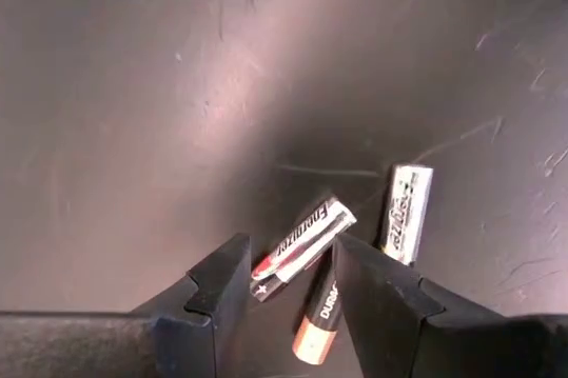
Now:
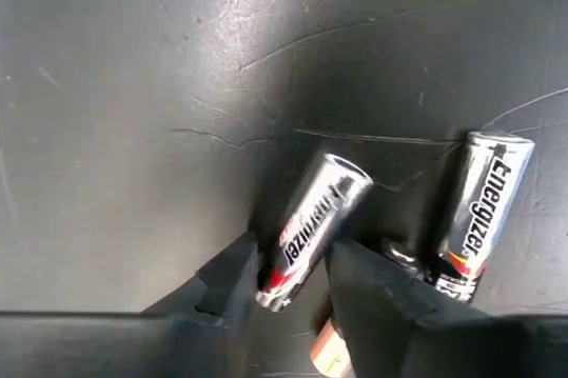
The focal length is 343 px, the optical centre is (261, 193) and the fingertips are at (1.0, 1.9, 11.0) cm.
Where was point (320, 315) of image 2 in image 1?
[300, 317]
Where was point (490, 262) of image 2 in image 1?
[416, 258]
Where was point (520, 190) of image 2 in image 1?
[430, 202]
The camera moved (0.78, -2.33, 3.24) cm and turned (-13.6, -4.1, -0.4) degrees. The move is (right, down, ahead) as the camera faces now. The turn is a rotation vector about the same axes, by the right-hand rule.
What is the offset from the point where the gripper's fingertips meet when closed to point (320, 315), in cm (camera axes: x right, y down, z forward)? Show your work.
Match in image 1: (300, 317)
Lens distortion: small
Without the rotation = (300, 317) rotated by (13.6, 4.1, 0.4) degrees = (322, 232)
Shift in y = 232 - 315 = -83 px
Pixels from centre = 232 - 193 = 39 px
Depth = (focal length · move down - pixels from centre · move ahead) / shift = (343 · (-2.33) - 39 · 3.24) / (-83) = (-799.19 - 126.36) / (-83) = -925.55 / (-83) = 11.2 cm
Right of the camera = (x - centre x) · depth / focal length = (320 - 261) · 11.2 / 343 = 1.9 cm
Down from the camera = (y - centre y) · depth / focal length = (315 - 193) · 11.2 / 343 = 4.0 cm
Offset = (right, down, depth) - fingertips = (1.9, 4.0, 11.2) - (1.0, 1.9, 11.0) = (0.9, 2.1, 0.2) cm
Between the fingers? no
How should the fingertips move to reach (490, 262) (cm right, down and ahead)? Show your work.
Match in image 1: (416, 258)
Lens distortion: small
Without the rotation = (416, 258) rotated by (13.6, 4.1, 0.4) degrees = (443, 178)
Shift in y = 178 - 262 = -84 px
Pixels from centre = 178 - 193 = -15 px
Depth = (focal length · move down - pixels from centre · move ahead) / shift = (343 · (-2.33) - (-15) · 3.24) / (-84) = (-799.19 - (-48.6)) / (-84) = -750.59 / (-84) = 8.9 cm
Right of the camera = (x - centre x) · depth / focal length = (490 - 261) · 8.9 / 343 = 5.9 cm
Down from the camera = (y - centre y) · depth / focal length = (262 - 193) · 8.9 / 343 = 1.8 cm
Offset = (right, down, depth) - fingertips = (5.9, 1.8, 8.9) - (1.0, 1.9, 11.0) = (4.9, -0.1, -2.1) cm
Between the fingers? no
